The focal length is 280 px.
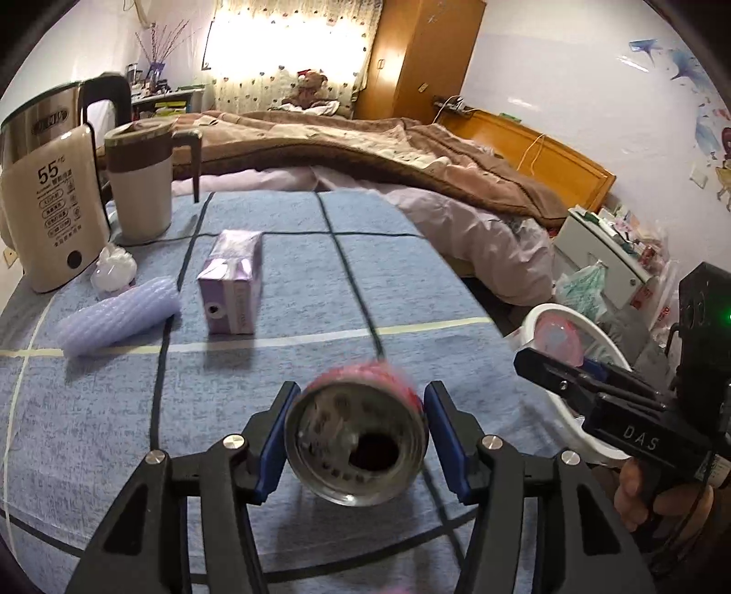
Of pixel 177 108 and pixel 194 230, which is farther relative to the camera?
pixel 177 108

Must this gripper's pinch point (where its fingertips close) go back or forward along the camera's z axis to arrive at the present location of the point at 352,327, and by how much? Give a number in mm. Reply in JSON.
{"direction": "forward", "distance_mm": 90}

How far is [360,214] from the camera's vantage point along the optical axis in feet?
1.215

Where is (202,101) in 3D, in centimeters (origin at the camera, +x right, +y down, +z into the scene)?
(-133.8, -179.4, 155.9)

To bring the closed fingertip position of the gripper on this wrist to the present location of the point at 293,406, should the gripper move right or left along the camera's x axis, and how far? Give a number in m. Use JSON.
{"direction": "left", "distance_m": 0.023}

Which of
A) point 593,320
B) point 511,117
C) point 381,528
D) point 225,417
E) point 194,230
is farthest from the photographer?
point 511,117

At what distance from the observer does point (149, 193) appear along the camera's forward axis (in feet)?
0.710

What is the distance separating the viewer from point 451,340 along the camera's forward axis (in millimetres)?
235

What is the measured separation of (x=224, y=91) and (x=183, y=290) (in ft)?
8.429

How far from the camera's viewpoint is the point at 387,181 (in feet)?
1.981

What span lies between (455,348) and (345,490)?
16.7 centimetres

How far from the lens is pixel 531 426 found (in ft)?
0.608

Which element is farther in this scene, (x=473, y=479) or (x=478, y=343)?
(x=478, y=343)

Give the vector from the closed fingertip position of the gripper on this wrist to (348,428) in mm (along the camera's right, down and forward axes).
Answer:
(-4, 6, -36)

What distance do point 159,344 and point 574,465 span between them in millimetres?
238

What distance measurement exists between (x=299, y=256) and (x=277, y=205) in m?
0.118

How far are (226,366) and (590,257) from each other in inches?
42.01

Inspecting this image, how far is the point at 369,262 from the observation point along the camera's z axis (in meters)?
0.292

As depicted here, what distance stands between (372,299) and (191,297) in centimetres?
15.8

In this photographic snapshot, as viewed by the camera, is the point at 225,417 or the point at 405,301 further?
the point at 405,301

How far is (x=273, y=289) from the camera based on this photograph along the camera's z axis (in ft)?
0.766

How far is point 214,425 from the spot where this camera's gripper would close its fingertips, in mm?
93

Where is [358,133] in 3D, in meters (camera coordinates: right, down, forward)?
(-0.015, -1.042, 1.379)

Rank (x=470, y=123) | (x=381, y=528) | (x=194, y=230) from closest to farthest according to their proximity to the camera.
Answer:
(x=381, y=528), (x=194, y=230), (x=470, y=123)

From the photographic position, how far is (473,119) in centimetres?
148.8

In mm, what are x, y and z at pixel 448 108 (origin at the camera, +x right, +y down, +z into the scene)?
(636, -1511, 1576)

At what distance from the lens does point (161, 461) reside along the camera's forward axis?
5.8cm
